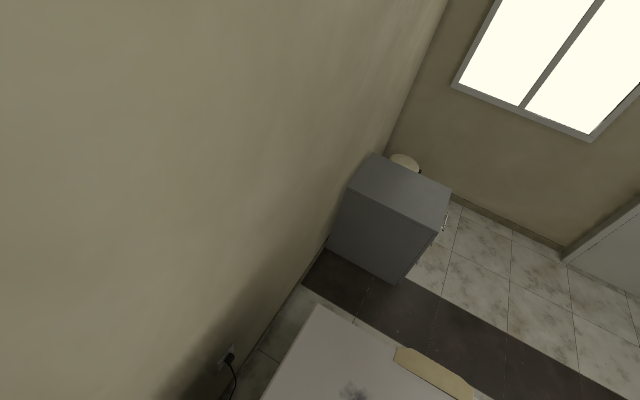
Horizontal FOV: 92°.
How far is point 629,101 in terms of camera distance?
6.040 feet

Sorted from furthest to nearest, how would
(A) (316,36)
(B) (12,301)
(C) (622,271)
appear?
(C) (622,271) > (A) (316,36) > (B) (12,301)

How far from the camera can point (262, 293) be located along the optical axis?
119.3 centimetres

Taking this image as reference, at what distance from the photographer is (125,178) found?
1.122 feet

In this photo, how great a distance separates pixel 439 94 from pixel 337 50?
74.60 inches

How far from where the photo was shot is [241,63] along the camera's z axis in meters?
0.428

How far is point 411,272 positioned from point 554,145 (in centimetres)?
135.0

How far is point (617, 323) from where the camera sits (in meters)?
2.220

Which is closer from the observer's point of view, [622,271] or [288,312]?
[288,312]

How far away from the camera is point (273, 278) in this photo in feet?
4.073

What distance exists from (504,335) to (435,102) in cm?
169.1

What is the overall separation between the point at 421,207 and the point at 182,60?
5.239 ft

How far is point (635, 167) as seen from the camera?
2042 millimetres

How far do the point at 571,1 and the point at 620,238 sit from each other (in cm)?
166.5

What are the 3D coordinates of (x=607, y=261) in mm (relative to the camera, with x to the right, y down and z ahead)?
(2208, 472, 2379)

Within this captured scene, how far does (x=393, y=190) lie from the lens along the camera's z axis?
70.90 inches

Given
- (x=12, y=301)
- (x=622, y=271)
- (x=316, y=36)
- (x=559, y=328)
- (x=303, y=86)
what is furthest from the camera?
(x=622, y=271)

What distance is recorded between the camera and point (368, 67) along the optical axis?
1026mm

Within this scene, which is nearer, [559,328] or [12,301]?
[12,301]

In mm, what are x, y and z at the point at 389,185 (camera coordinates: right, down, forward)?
(409, -85, 1825)

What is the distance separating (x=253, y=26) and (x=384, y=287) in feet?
6.194

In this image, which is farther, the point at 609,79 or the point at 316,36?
the point at 609,79

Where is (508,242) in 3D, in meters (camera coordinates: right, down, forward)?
(1.567, 0.353, 2.577)
